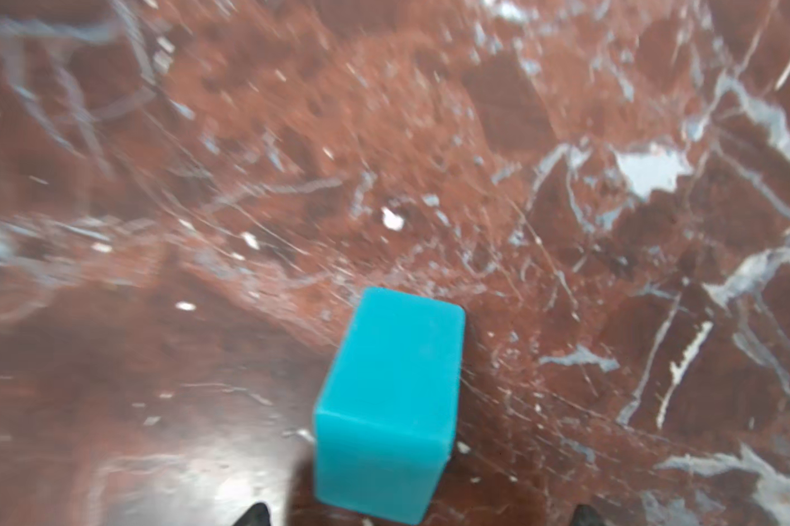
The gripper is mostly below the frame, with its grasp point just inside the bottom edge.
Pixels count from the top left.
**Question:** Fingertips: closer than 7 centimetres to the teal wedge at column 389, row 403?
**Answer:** Yes.

